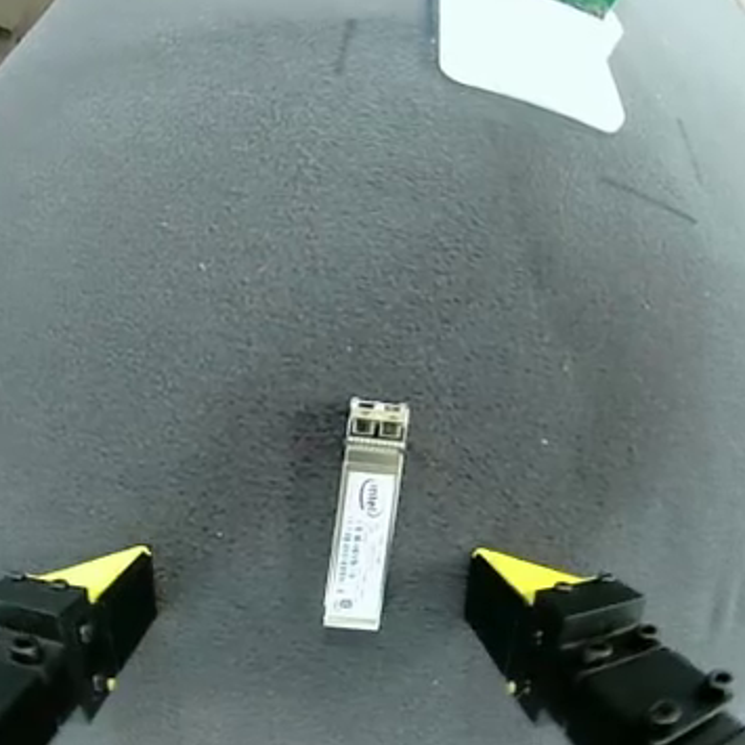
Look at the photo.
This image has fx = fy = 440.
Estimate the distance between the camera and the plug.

3.9 inches

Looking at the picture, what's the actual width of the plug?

0.6 inches

